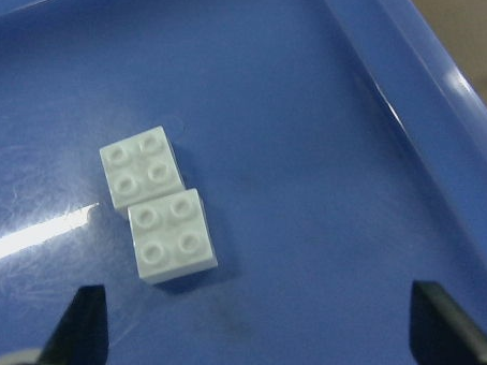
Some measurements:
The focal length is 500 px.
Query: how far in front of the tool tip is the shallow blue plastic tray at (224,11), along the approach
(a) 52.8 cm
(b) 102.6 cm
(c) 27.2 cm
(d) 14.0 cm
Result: d
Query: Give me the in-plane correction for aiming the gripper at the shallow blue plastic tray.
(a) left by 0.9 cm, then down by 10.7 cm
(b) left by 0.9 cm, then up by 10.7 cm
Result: b
